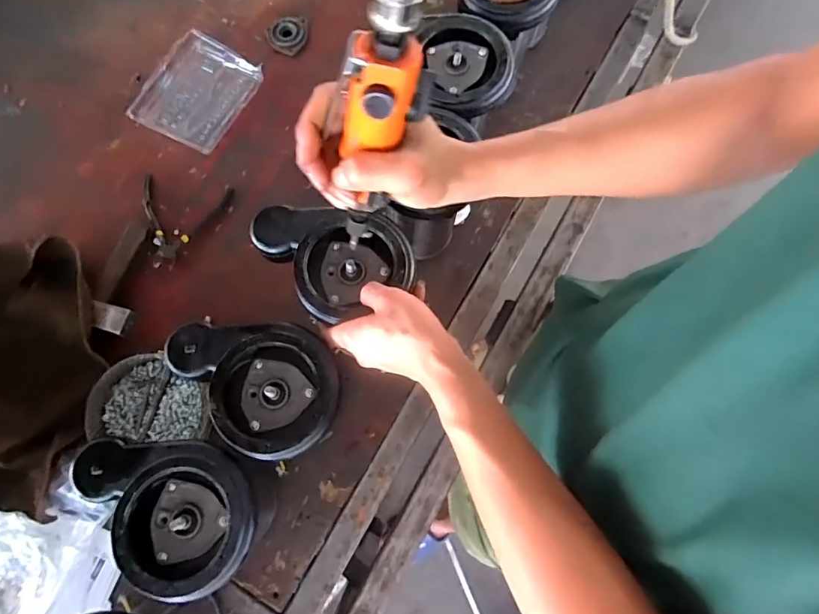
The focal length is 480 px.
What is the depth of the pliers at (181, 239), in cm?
66.5
